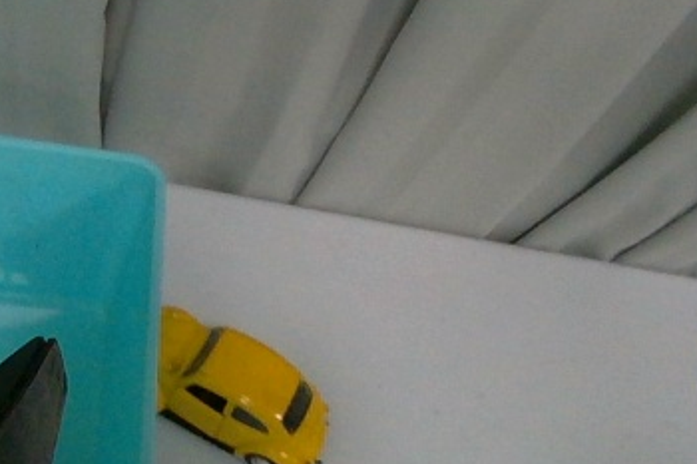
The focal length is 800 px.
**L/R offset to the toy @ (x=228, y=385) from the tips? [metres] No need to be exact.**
left by 0.04 metres

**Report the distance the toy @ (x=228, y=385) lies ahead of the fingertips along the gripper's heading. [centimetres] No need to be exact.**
approximately 17 centimetres

